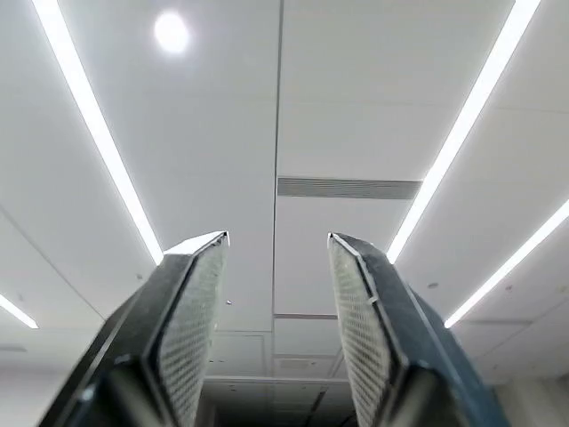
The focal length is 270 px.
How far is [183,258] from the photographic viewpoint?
0.241 feet

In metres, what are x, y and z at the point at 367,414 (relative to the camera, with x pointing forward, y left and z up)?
(0.068, -0.021, -0.047)

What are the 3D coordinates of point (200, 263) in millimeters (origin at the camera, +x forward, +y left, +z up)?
(74, 23, -10)

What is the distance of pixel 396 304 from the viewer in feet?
0.20

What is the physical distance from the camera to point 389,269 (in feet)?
0.23

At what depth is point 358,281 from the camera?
0.07 m

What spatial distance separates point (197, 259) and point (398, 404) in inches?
2.29

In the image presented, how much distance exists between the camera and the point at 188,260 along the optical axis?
2.85 inches

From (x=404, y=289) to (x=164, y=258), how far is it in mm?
63

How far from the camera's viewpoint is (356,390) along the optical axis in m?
0.07

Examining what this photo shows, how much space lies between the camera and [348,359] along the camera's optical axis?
78 millimetres

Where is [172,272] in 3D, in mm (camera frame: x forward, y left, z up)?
(69, 29, -12)

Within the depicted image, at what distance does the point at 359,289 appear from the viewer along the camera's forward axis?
6.8 centimetres

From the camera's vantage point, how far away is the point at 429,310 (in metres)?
0.06
